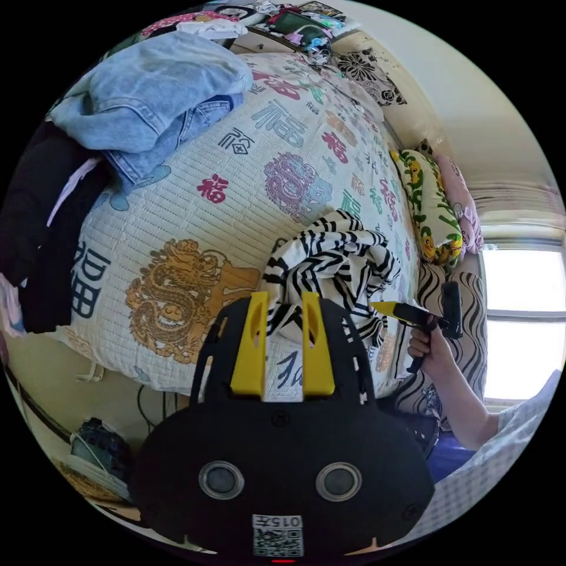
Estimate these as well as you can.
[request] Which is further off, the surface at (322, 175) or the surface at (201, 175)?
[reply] The surface at (322, 175)
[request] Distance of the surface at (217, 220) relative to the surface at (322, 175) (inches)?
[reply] Roughly 12.2 inches
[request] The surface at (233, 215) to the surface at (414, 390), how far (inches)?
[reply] Roughly 50.2 inches
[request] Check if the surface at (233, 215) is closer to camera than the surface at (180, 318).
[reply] No
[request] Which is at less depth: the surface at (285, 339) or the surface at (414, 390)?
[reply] The surface at (285, 339)
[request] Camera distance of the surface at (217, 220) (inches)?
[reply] Roughly 9.4 inches
